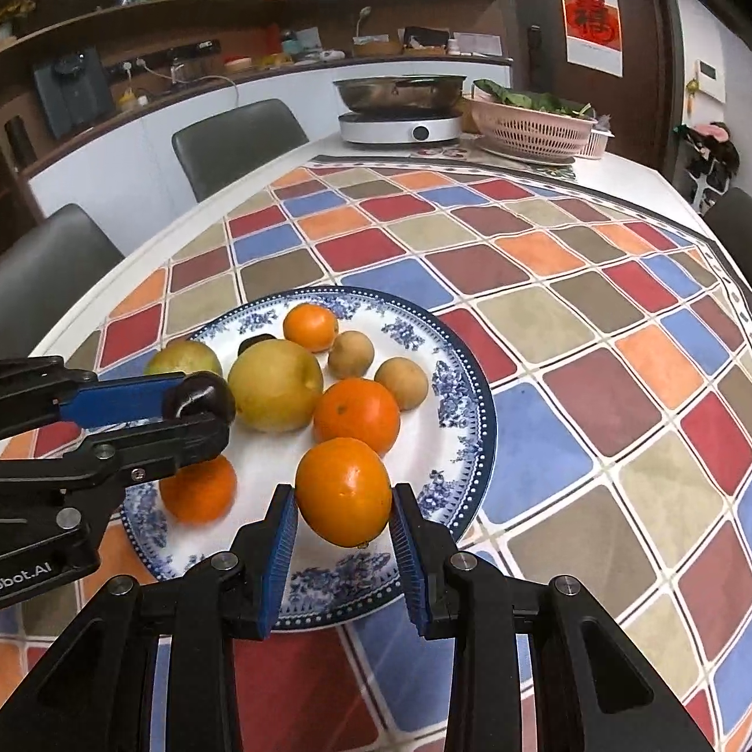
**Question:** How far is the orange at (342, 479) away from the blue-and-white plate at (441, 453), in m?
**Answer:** approximately 0.075 meters

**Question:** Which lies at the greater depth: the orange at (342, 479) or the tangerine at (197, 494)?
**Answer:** the tangerine

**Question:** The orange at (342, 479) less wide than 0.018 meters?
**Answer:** no

